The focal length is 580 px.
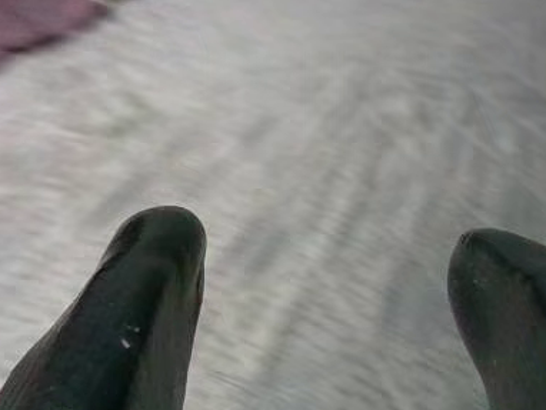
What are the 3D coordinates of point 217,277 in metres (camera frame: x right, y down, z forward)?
(-0.049, 0.065, 0.520)

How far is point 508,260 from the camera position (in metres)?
0.084

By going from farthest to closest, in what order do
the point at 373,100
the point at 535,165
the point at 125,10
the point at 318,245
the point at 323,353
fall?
the point at 125,10 > the point at 373,100 > the point at 535,165 > the point at 318,245 > the point at 323,353

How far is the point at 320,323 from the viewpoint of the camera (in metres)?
0.484

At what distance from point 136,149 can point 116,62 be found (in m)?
0.232

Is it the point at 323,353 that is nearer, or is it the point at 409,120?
the point at 323,353

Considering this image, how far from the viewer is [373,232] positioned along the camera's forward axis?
57.8cm

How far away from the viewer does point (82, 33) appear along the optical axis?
0.912 meters

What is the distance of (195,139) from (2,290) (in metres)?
0.280

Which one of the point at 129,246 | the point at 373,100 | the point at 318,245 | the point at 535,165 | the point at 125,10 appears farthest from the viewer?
the point at 125,10

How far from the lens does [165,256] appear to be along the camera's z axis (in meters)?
0.084

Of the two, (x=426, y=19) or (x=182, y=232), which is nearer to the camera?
(x=182, y=232)

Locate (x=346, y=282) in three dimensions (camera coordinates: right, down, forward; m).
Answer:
(0.066, 0.070, 0.523)

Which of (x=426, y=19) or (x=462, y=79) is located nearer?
(x=462, y=79)

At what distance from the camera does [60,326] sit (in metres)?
0.069

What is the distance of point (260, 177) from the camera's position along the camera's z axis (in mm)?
639

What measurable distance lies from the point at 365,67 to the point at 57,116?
1.422ft

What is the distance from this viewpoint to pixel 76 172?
2.079 feet

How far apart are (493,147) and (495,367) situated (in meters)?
0.675

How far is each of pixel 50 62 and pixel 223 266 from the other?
0.482 metres

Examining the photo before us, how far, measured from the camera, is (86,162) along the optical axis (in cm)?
64.9

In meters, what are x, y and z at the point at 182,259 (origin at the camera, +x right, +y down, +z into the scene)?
(-0.014, 0.008, 0.088)

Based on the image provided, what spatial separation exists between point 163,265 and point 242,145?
2.012ft
